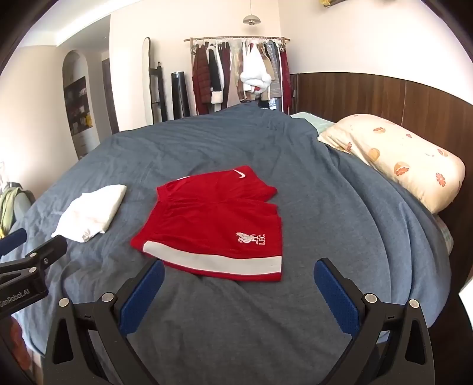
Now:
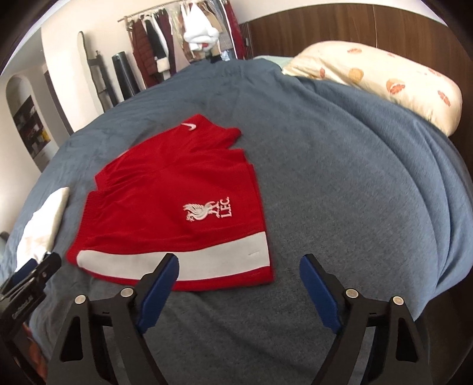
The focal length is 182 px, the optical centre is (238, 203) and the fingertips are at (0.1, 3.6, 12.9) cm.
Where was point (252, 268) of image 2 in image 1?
[271, 272]
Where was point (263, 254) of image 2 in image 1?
[278, 267]
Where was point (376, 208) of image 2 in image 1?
[347, 257]
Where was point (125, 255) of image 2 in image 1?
[189, 252]
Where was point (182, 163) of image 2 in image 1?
[233, 204]
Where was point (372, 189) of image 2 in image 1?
[349, 246]
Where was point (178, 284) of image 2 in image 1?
[225, 275]
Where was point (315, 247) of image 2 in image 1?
[304, 270]
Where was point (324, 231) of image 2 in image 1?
[312, 263]
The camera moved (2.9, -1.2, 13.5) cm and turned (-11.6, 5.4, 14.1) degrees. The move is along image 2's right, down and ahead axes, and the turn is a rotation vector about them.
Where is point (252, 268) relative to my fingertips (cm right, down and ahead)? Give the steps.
Match in image 1: (271, 272)
Lens distortion: too large to triangulate
Depth by eye ~ 13.2 cm
Right of the camera ~ 1.1 cm
Down from the camera ~ 5.0 cm
From the fingertips = (right, down, depth) - fingertips = (1.1, 5.0, 13.2) - (0.1, 3.6, 12.9) = (1.0, 1.4, 0.3) cm
Between the fingers? maybe
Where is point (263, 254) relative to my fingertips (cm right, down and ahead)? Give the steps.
Match in image 1: (278, 267)
Lens distortion: too large to triangulate
Depth by eye ~ 13.5 cm
Right of the camera ~ 1.9 cm
Down from the camera ~ 4.0 cm
From the fingertips = (right, down, depth) - fingertips = (1.9, 4.0, 13.5) - (0.1, 3.6, 12.9) = (1.8, 0.4, 0.6) cm
Between the fingers? yes
